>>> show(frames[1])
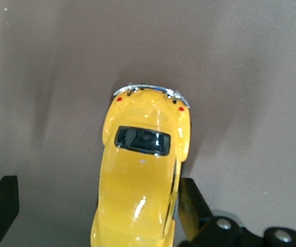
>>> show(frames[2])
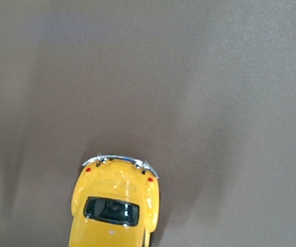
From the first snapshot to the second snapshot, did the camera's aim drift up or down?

up

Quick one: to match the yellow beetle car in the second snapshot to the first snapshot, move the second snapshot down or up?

up

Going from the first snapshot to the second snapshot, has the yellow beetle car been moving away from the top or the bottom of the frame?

the top

